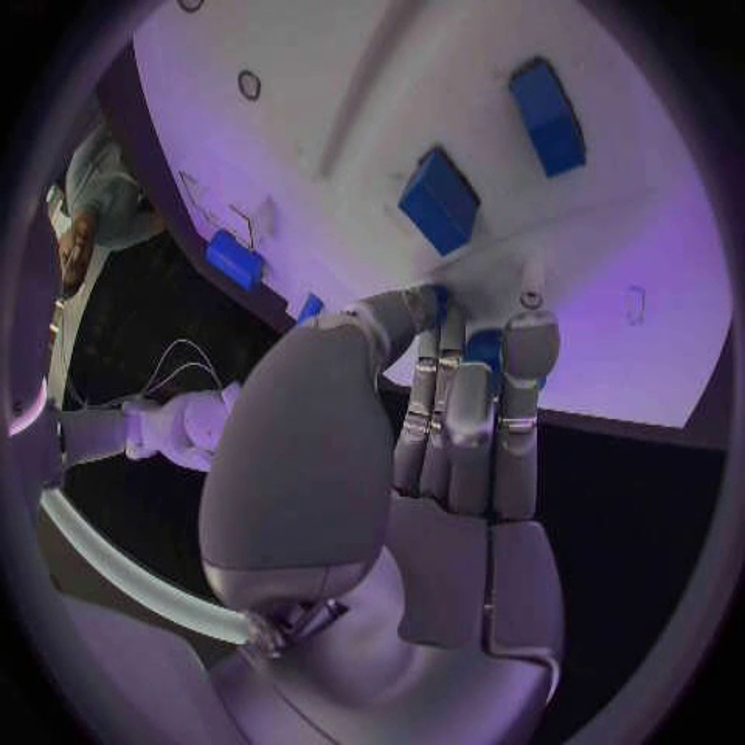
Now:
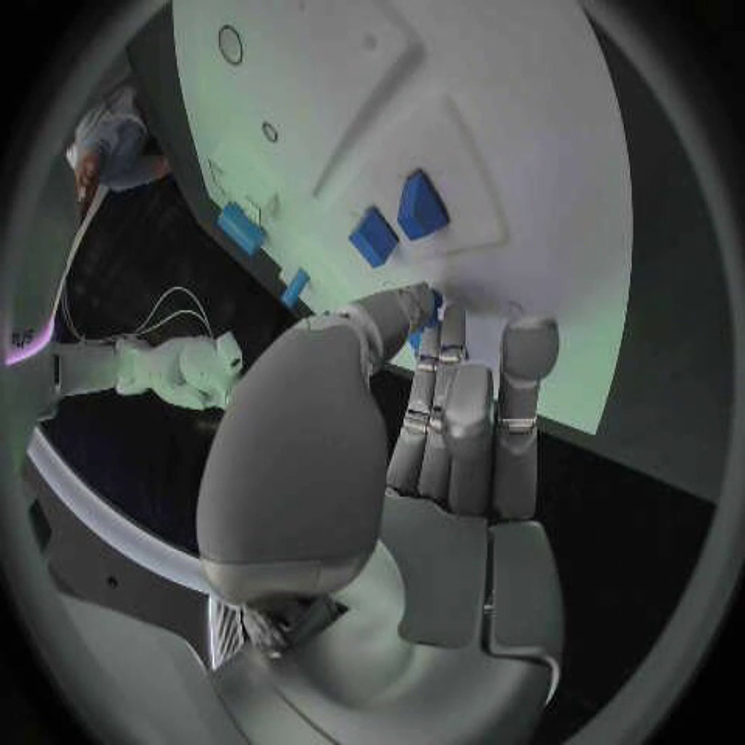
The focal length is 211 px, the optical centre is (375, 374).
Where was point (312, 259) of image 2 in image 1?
[325, 278]
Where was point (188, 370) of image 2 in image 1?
[195, 430]
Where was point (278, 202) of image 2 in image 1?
[274, 208]
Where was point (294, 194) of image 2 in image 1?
[293, 186]
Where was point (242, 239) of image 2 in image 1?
[237, 273]
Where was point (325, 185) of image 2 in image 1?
[339, 152]
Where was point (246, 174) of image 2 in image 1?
[227, 178]
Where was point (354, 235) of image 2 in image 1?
[407, 202]
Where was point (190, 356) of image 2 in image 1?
[196, 414]
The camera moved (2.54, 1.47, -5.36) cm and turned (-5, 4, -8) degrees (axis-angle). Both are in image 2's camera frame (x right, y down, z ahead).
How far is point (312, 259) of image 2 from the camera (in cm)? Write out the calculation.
Match in image 1: (325, 278)
Lens distortion: too large to triangulate
Depth by eye ~ 23.0 cm
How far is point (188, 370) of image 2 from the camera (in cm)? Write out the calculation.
Match in image 1: (195, 430)
Lens distortion: too large to triangulate
Depth by eye ~ 31.0 cm
